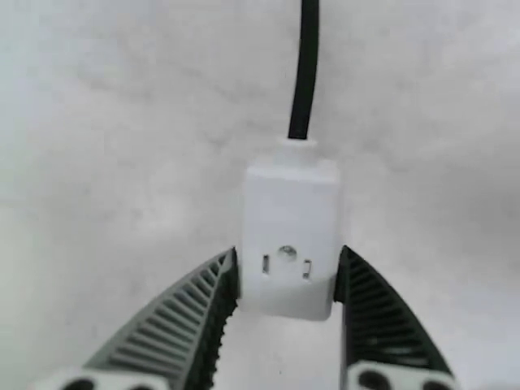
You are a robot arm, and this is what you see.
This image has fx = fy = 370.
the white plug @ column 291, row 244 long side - 5.6 cm.
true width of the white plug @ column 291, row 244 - 2.9 cm.
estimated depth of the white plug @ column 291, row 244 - 11.0 cm.
